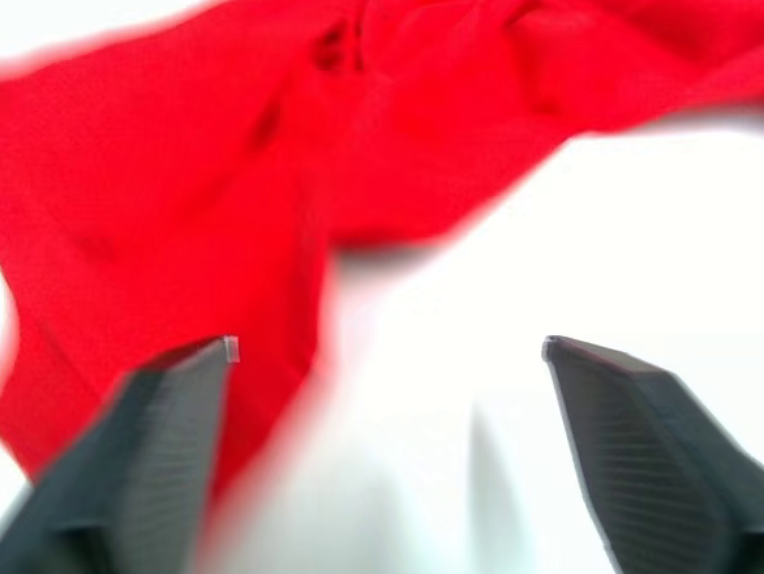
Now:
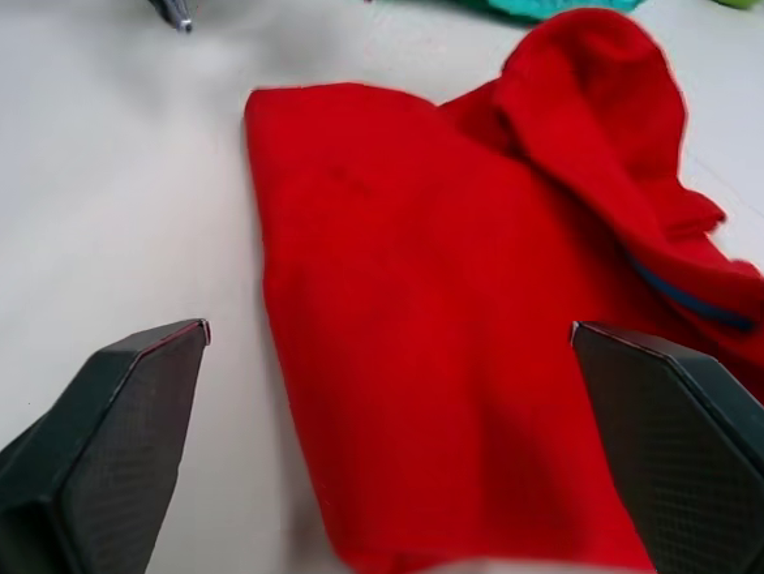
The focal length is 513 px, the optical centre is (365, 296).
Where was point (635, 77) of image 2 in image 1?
out of view
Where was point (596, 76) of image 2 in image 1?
out of view
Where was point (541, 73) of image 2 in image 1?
out of view
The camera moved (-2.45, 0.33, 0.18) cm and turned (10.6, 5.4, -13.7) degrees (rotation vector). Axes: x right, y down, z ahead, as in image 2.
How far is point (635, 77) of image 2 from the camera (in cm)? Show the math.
In image 1: out of view, so can't triangulate
Estimated depth ≈ 23.5 cm
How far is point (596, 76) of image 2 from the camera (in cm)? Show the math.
In image 1: out of view, so can't triangulate
Estimated depth ≈ 23.5 cm
